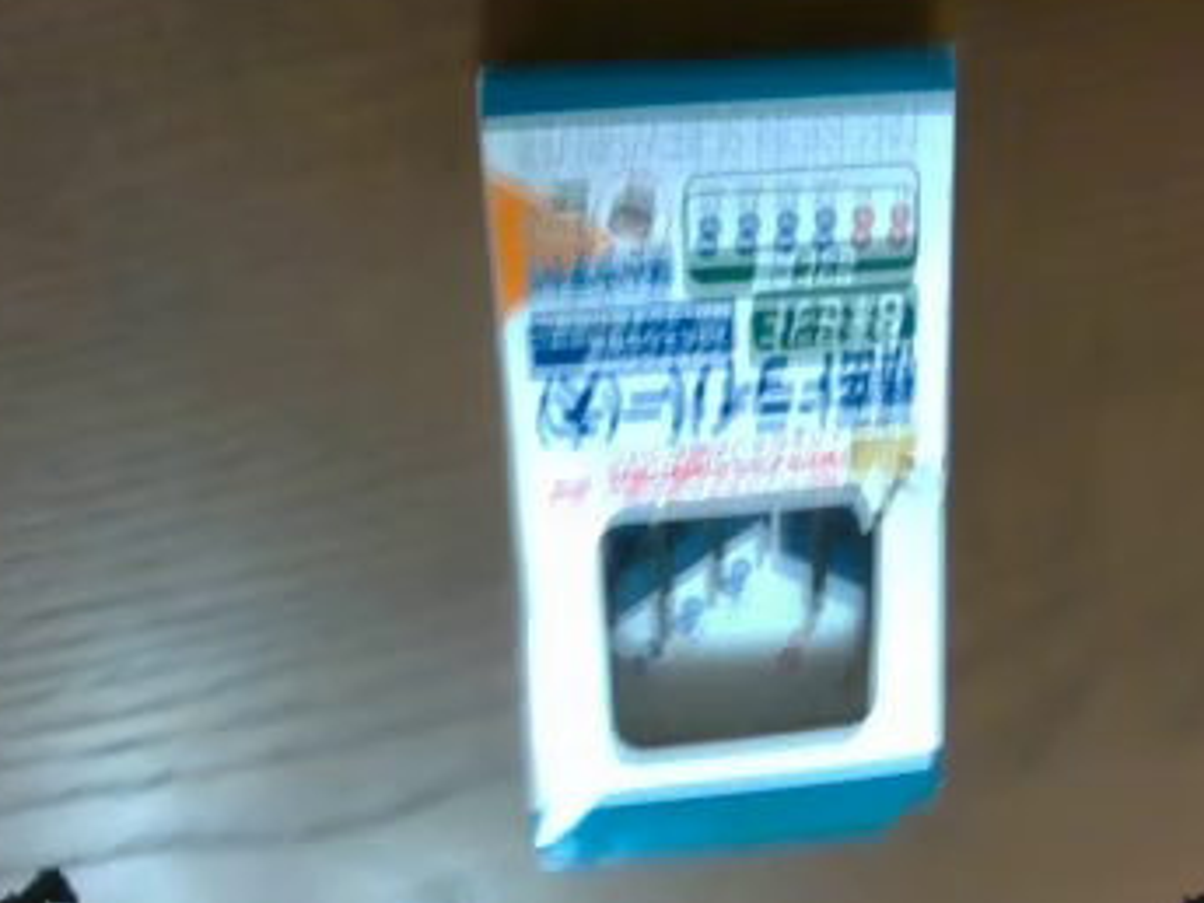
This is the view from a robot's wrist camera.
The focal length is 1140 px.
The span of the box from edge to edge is 7.4 cm.
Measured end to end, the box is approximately 13.6 cm.
